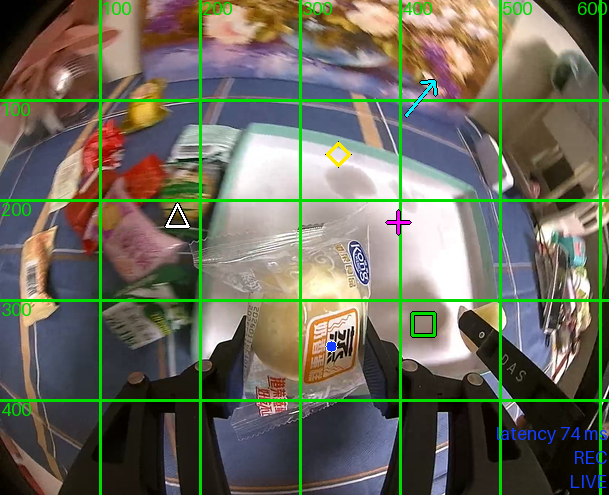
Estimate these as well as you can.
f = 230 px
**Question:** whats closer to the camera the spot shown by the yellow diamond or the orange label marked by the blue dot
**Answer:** The orange label marked by the blue dot

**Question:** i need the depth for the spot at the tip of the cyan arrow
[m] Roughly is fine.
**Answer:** Roughly 0.26 m

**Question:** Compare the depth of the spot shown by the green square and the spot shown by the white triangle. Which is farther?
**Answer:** The spot shown by the green square

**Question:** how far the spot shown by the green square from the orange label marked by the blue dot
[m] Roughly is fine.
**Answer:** Roughly 0.16 m

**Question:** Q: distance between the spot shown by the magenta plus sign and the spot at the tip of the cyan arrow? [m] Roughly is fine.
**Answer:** Roughly 0.30 m

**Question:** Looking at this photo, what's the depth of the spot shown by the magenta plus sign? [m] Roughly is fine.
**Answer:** Roughly 0.24 m

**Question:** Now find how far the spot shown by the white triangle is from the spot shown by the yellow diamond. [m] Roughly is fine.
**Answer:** Roughly 0.18 m

